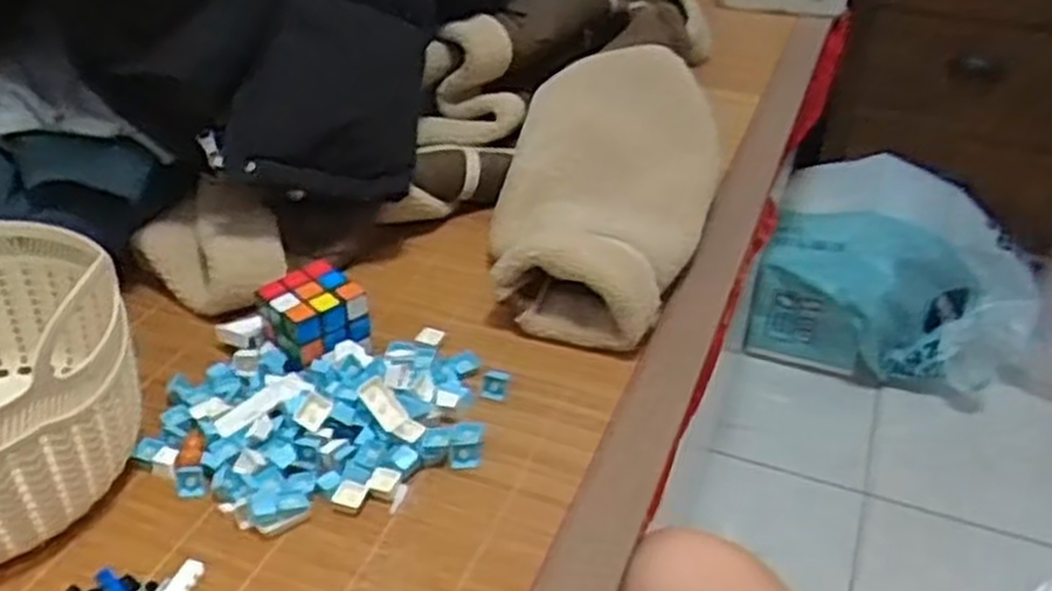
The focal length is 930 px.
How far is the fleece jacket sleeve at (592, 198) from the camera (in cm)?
84.3
